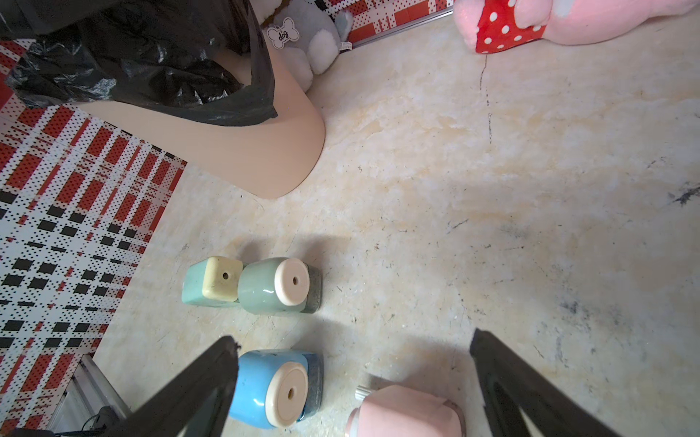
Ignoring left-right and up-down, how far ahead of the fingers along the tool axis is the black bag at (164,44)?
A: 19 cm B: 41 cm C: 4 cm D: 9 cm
A
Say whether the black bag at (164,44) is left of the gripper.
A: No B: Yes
B
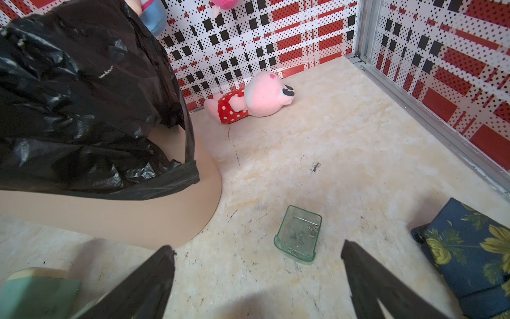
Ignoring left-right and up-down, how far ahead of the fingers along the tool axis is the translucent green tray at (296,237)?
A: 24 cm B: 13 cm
B
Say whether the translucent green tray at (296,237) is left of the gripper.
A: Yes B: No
B
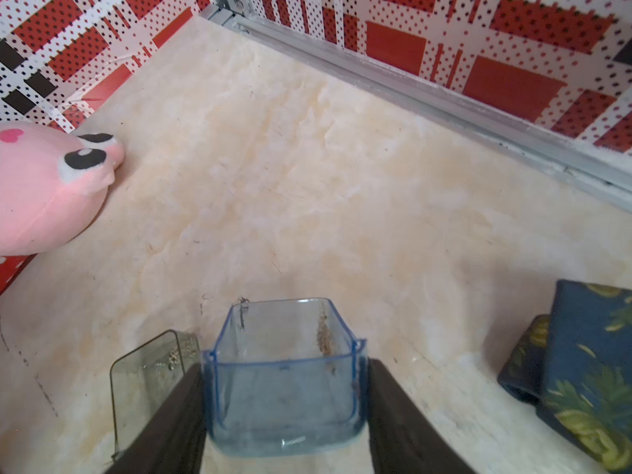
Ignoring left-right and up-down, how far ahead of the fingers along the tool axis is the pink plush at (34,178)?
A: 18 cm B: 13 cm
B
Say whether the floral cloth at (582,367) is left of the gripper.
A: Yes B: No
B
